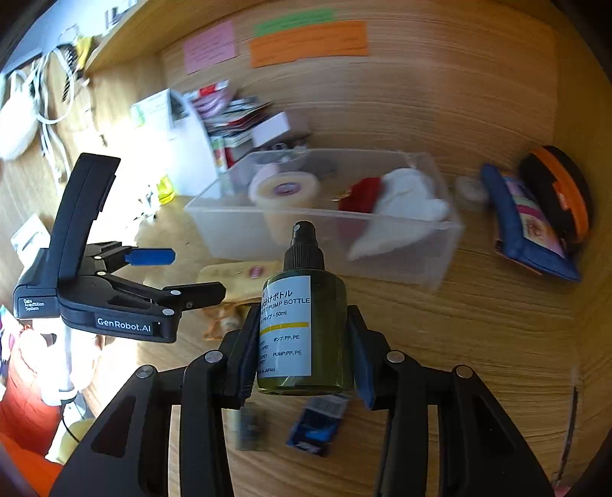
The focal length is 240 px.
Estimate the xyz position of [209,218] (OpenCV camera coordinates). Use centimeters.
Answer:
(-9.3, -3.5, 22.1)

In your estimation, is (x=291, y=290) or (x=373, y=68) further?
(x=373, y=68)

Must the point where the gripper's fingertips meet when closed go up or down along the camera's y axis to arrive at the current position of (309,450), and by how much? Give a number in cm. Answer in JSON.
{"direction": "down", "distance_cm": 8.8}

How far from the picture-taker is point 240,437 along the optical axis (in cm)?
11.6

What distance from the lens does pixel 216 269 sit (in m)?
0.217

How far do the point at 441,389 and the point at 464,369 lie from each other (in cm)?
1.2

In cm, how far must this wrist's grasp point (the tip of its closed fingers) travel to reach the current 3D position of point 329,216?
8.3

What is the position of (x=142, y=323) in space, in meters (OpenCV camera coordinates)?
(-0.092, 0.040, 0.107)

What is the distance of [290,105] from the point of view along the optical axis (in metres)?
0.357

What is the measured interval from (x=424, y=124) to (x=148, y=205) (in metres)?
0.531

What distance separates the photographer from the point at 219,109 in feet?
1.047

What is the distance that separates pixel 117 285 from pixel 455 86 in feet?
1.459

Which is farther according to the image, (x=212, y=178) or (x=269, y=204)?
(x=212, y=178)

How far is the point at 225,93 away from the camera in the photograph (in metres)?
0.316

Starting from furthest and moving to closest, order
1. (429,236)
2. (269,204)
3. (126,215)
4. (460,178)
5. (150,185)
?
(150,185)
(126,215)
(460,178)
(269,204)
(429,236)

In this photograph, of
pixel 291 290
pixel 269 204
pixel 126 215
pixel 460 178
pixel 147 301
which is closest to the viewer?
pixel 291 290

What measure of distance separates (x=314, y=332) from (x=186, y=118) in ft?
1.238

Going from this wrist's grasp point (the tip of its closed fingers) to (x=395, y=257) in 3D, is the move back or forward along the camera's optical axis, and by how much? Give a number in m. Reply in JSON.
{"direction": "forward", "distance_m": 0.061}

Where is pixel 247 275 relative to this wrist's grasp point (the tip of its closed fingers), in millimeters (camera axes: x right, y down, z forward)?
(-51, -16, 77)

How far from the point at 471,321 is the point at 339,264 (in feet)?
0.452

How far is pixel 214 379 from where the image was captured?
0.066 metres

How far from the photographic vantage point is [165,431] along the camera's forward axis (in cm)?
4.9

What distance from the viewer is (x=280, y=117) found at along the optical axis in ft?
1.032

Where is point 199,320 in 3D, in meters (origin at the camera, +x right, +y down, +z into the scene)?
(-0.100, 0.065, 0.205)

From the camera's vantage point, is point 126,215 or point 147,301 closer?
point 147,301

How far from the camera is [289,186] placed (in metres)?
0.239

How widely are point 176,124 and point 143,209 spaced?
189 millimetres
